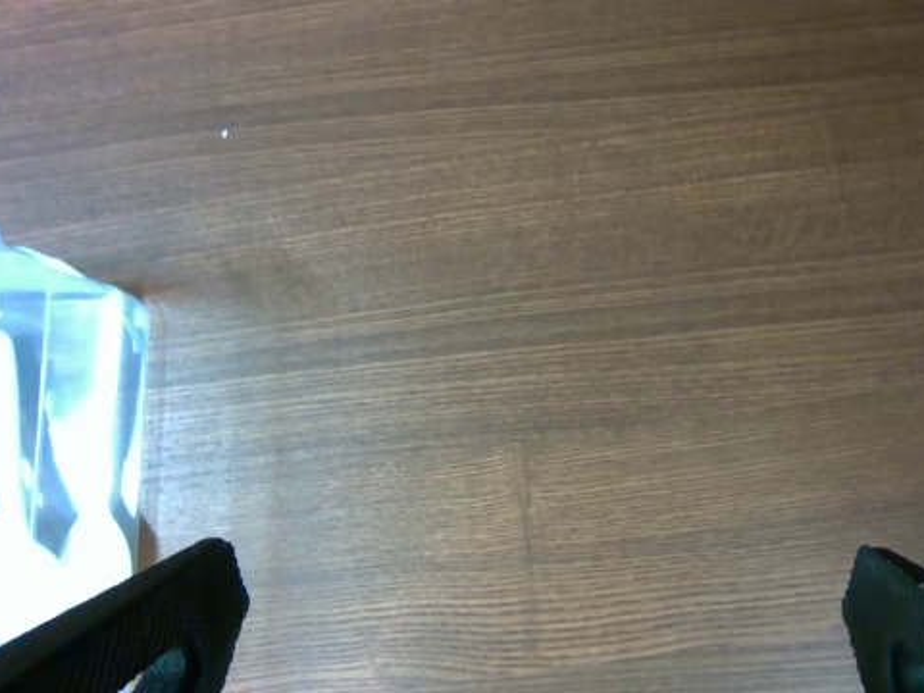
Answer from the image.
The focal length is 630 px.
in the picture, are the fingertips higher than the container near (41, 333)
No.
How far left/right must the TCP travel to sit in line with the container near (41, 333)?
It comes to 25.2 centimetres to the left.
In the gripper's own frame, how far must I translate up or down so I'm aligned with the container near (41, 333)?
Move 5.2 centimetres down.
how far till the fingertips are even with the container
Looks like 20.9 centimetres.
